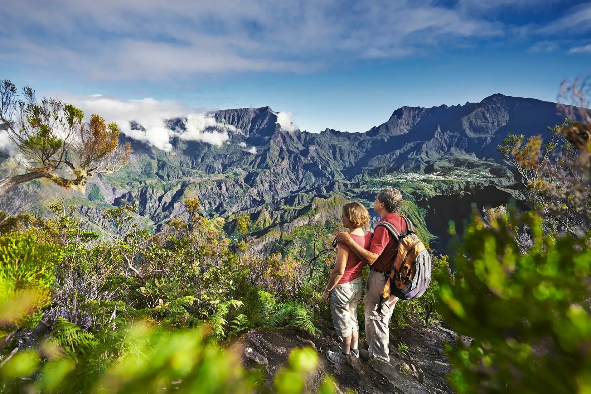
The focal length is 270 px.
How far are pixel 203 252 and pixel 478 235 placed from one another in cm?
600

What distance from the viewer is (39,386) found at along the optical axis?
1.11m

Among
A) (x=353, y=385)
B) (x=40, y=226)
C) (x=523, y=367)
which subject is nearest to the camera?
(x=523, y=367)

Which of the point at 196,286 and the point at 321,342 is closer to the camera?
the point at 321,342

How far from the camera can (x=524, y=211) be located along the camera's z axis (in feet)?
6.40

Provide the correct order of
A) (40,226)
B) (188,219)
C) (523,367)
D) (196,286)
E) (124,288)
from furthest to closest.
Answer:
1. (40,226)
2. (188,219)
3. (196,286)
4. (124,288)
5. (523,367)

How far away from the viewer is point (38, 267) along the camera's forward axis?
7.50 feet

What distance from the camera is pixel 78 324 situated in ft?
10.2

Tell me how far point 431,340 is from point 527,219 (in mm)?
5305

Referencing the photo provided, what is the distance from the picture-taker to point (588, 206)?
6.58 ft

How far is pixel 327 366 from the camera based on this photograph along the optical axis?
153 inches

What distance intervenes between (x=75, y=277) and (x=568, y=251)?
522 cm

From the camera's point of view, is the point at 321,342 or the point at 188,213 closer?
the point at 321,342

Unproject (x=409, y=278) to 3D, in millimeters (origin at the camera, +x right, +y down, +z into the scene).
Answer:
(1502, 1120, 3765)

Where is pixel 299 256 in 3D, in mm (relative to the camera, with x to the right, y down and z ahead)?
(188, 5070, 22410)

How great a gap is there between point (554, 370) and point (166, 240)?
754 cm

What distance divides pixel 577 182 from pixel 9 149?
26.5 meters

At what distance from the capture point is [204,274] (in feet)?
17.2

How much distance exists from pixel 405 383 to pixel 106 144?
11.5 metres

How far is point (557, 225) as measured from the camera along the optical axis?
766 cm

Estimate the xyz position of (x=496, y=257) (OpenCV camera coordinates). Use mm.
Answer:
(965, 304, 1406)

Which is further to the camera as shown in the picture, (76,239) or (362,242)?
(76,239)

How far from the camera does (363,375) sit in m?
3.91
